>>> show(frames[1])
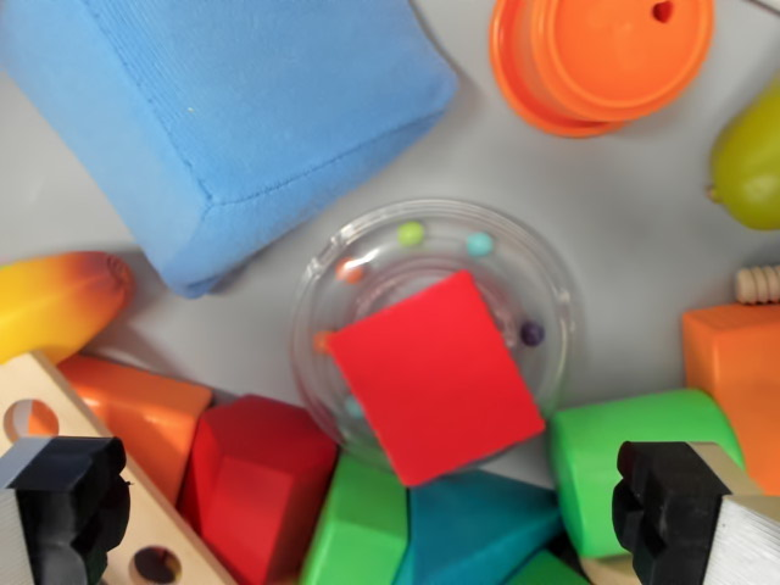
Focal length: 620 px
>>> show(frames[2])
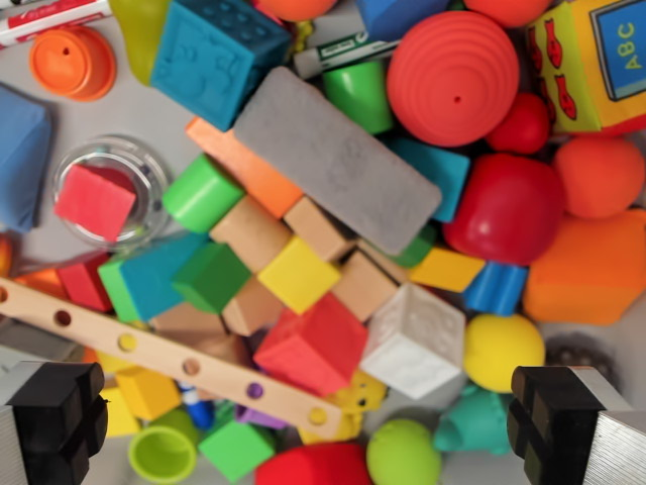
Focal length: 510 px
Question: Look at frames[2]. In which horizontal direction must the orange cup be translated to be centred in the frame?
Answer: right

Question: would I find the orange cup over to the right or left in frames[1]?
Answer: right

